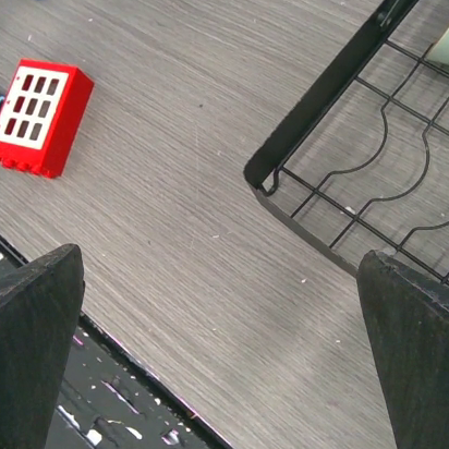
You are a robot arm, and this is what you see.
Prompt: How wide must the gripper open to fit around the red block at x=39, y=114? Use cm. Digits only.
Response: 6.9

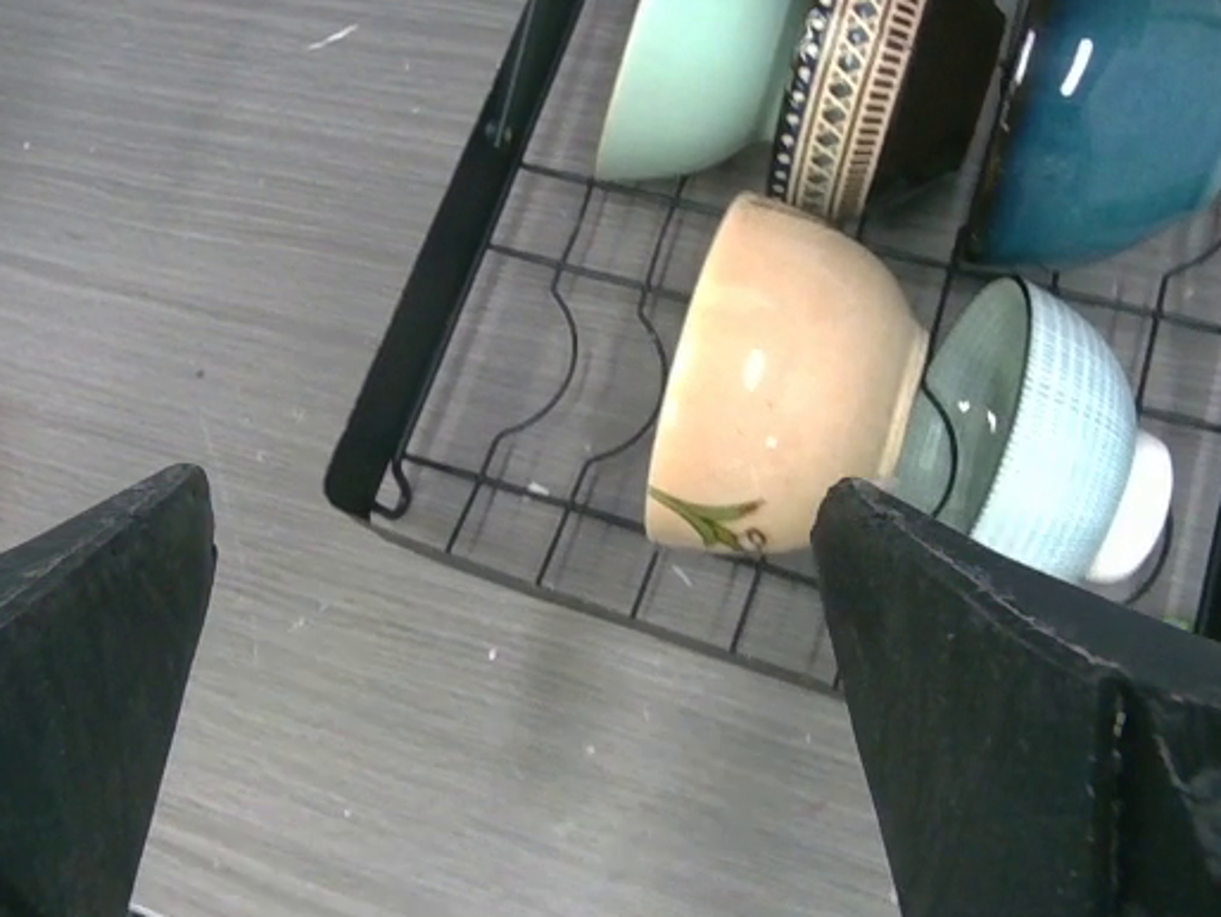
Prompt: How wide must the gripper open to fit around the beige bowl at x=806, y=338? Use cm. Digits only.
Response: 6.8

